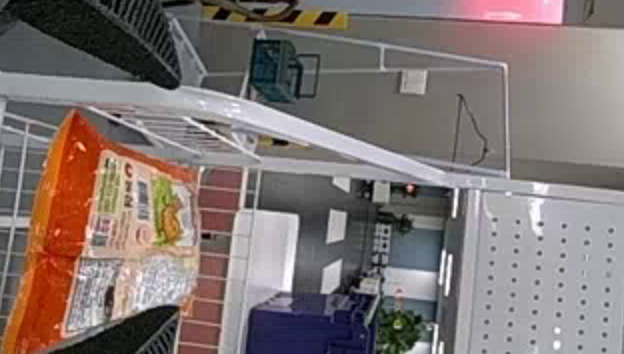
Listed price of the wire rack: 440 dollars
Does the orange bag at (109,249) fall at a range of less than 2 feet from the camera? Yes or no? Yes
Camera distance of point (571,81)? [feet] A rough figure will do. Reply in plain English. Roughly 7 feet from the viewpoint.
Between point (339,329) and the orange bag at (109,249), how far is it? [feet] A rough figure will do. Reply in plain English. It's about 3 feet.
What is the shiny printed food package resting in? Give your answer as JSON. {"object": "food package", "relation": "in", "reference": "white wire basket"}
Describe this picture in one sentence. A sideways indoor view shows an orange food package in a white wire basket between dark gripper fingers, with a purple object, a leafy plant and a perforated white panel beyond.
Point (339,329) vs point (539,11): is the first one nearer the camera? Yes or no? Yes
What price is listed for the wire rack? The wire rack is listed at 440 dollars.
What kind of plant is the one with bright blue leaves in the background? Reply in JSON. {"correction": "The plant's leaves are green, not bright blue.", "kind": "a leafy plant, exact kind unclear"}
